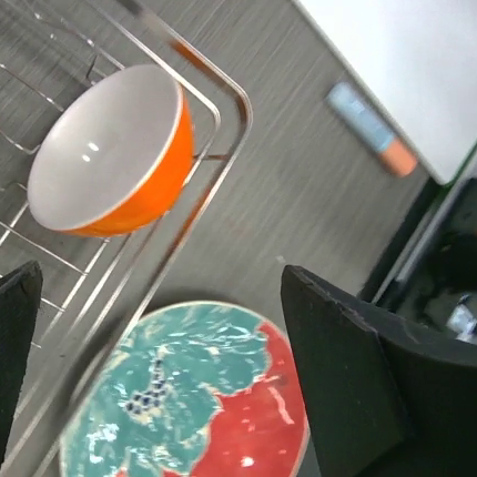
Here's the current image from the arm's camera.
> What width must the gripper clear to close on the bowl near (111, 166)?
The real-world width of the bowl near (111, 166) is close to 4.1 inches.
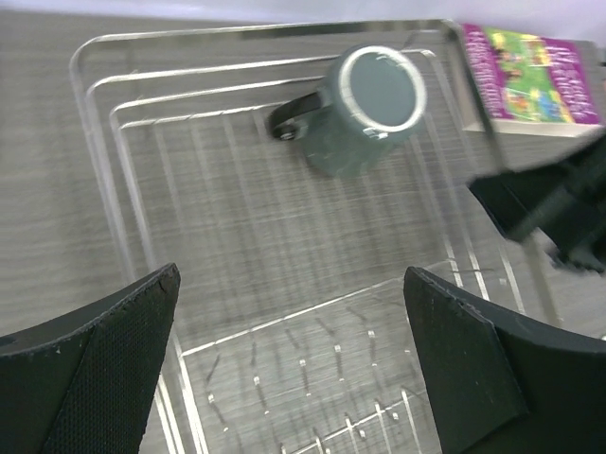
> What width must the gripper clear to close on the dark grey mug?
The real-world width of the dark grey mug is close to 3.0 inches.
